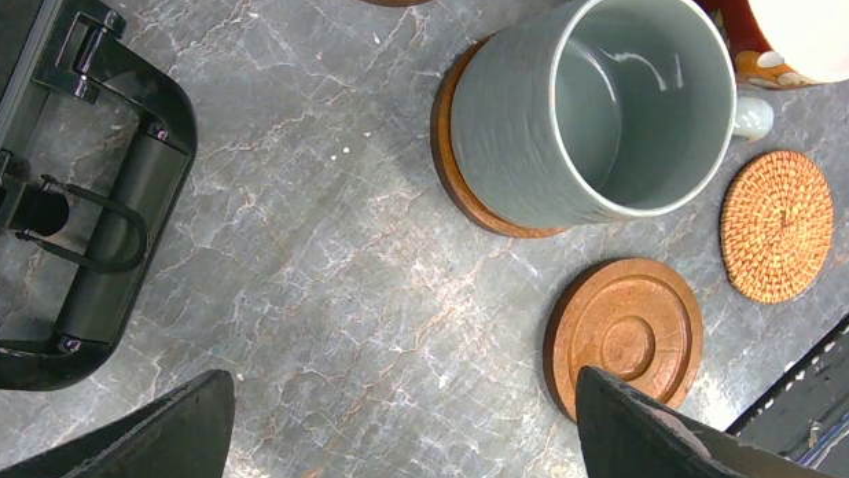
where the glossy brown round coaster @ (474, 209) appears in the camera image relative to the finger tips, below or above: above
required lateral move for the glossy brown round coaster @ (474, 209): right
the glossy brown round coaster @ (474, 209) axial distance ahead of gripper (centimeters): 15.3
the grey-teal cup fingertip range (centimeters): 23.3
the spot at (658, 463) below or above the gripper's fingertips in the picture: below
